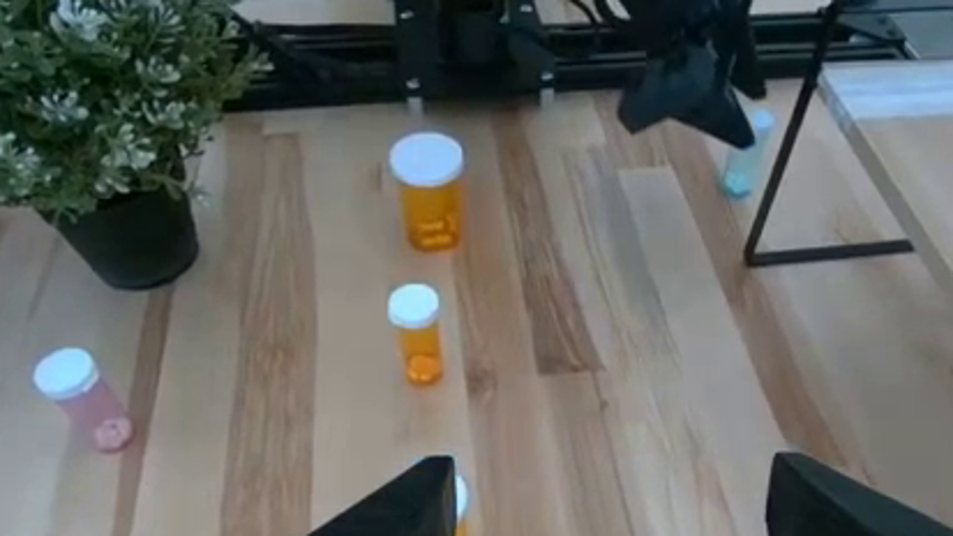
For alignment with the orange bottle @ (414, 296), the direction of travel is left.
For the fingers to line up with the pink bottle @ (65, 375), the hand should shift 24.7 cm to the left.
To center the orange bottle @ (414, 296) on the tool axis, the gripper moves 8.3 cm to the left and 5.3 cm down.
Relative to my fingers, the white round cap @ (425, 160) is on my left.
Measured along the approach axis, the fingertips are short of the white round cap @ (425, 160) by 38.5 cm.
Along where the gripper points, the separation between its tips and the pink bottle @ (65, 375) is 24.1 cm.
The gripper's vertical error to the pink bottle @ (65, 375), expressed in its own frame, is 7.8 cm down.
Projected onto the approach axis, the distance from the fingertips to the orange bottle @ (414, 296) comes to 29.2 cm.
